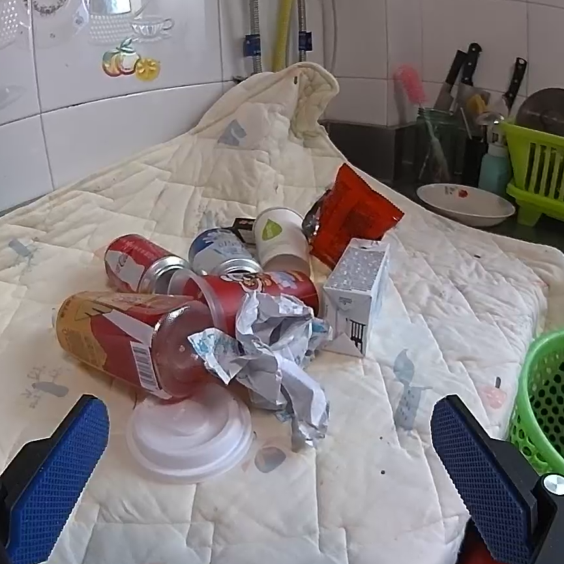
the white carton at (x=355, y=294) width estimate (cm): 4.4
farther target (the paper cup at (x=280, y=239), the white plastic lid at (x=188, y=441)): paper cup
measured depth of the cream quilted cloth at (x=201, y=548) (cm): 19.7
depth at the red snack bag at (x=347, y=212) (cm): 40.2
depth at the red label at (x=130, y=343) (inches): 10.2
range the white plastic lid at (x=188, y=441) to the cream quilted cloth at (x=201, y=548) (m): 0.075
